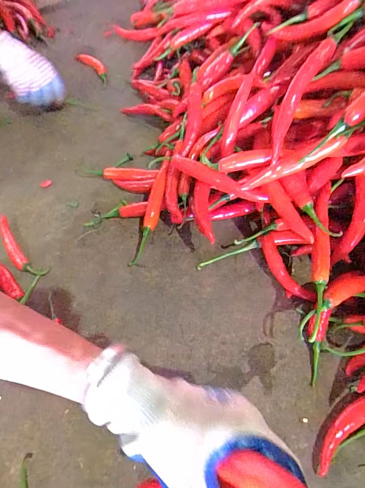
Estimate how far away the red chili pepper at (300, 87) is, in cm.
36.3
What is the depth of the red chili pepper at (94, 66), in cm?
69.5
